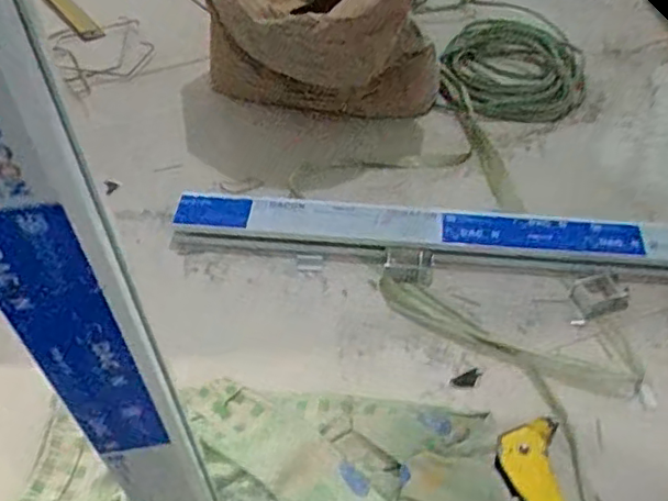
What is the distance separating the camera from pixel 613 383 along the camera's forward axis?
699 millimetres

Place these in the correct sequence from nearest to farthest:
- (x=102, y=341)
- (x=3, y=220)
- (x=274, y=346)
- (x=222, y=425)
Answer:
(x=3, y=220) < (x=102, y=341) < (x=222, y=425) < (x=274, y=346)

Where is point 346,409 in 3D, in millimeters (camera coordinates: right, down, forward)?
(13, 163, 694)

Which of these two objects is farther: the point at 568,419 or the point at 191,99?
the point at 191,99

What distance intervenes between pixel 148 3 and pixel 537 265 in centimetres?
83.8

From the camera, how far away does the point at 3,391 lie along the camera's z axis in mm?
719

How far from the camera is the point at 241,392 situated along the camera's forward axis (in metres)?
0.698

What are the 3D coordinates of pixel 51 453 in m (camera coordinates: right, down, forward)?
(-0.278, 0.199, 0.664)

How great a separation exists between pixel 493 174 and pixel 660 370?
337 mm

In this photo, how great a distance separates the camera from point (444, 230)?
0.829m

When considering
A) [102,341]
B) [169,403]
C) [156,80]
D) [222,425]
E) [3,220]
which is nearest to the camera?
[3,220]

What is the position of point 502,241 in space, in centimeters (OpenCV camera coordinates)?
(20.2, -1.1, 81.1)

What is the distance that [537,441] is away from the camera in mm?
652

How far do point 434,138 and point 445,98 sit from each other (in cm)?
6.7

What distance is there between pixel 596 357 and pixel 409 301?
0.212 m

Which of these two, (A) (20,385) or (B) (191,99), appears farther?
(B) (191,99)

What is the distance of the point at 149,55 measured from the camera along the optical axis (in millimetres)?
1162

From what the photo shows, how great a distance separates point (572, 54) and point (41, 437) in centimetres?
92.2

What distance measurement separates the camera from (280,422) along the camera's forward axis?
67.5 centimetres

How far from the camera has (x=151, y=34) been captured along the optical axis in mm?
1184

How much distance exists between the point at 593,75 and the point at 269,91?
49.8 centimetres

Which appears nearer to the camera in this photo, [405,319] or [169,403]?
[169,403]

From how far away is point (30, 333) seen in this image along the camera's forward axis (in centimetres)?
34.2
